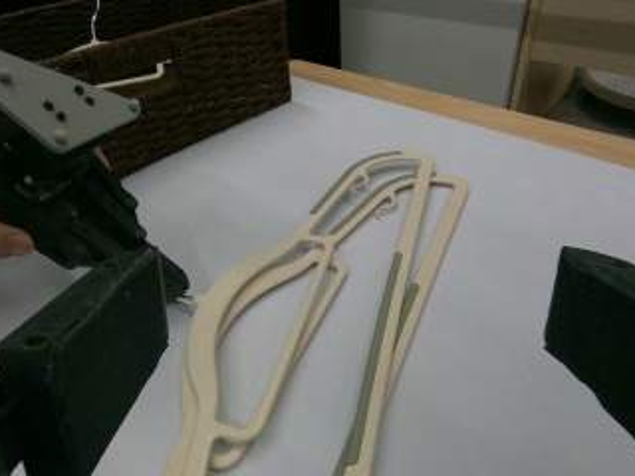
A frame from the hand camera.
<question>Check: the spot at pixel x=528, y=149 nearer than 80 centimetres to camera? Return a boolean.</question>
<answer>True</answer>
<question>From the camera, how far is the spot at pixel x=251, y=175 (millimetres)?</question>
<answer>417 millimetres.</answer>
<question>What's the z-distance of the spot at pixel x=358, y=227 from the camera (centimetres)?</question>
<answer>34.3 centimetres.</answer>
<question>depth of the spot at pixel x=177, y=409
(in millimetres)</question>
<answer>236 millimetres.</answer>
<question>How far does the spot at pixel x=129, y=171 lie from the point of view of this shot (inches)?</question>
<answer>17.1 inches.</answer>
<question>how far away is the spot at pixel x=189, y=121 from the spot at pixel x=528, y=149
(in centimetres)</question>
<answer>34.1 centimetres.</answer>
